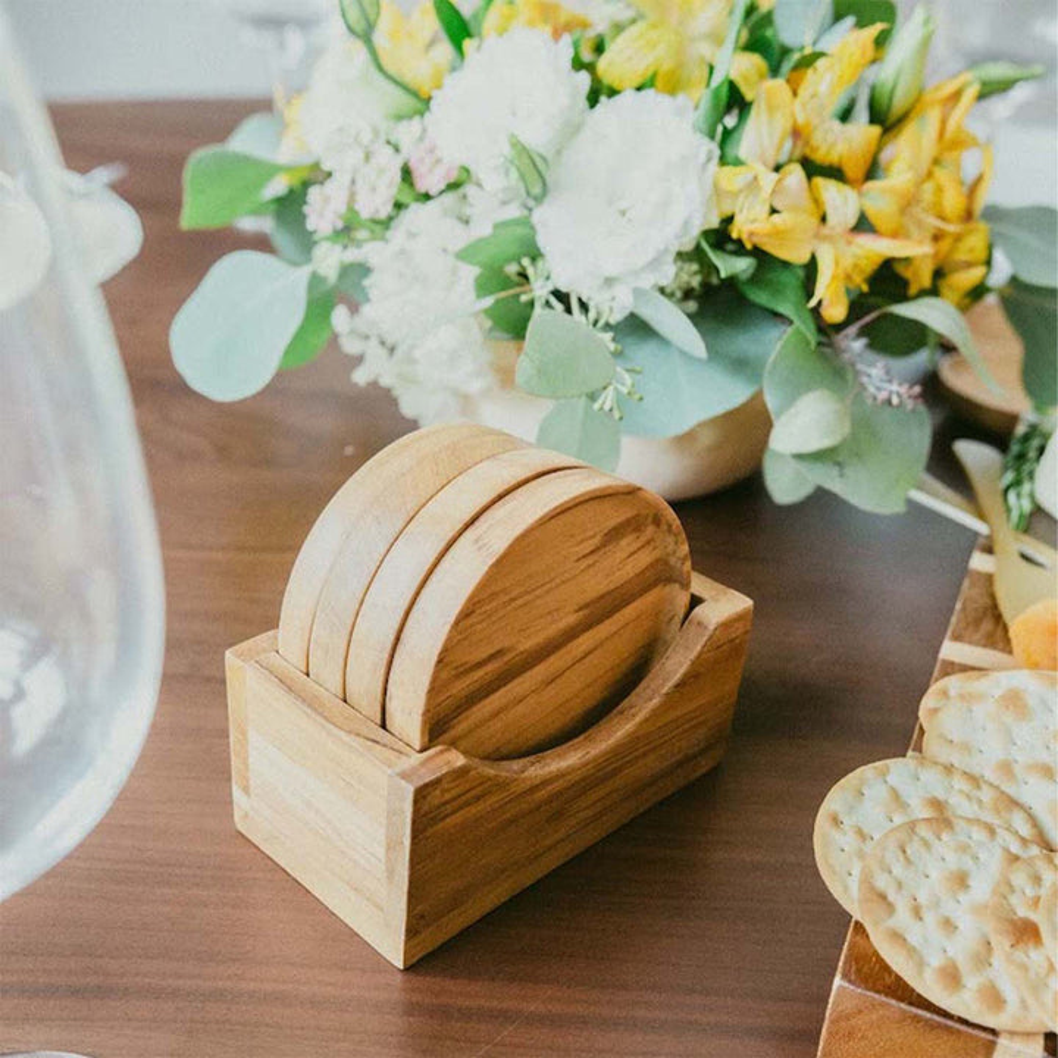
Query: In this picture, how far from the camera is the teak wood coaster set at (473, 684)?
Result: ~0.516 m
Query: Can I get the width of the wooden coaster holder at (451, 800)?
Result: ~0.092 m
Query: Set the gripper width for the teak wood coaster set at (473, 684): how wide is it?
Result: ~0.137 m
